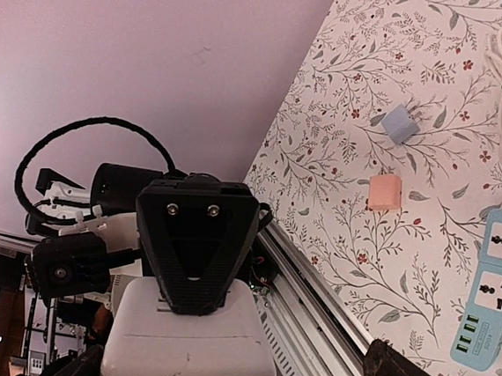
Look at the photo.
Operator: After mirroring the image horizontally, which of the two has the smaller x coordinate, the pink cube socket near (385, 187) or the teal power strip near (475, 348)?
Robot: the teal power strip
Operator: In a camera coordinate system whose z axis points into the scene, would the pink cube socket near (385, 187) sit at a lower z than the teal power strip near (475, 348)?
Robot: no
Operator: Swiping on a touchscreen showing this image from the pink cube socket near (385, 187) straight over to the teal power strip near (475, 348), would the swipe go right or left?
Robot: right
Operator: Suppose the image is a map with north at the bottom. Is the teal power strip near (475, 348) north of the pink cube socket near (385, 187)?
Robot: yes
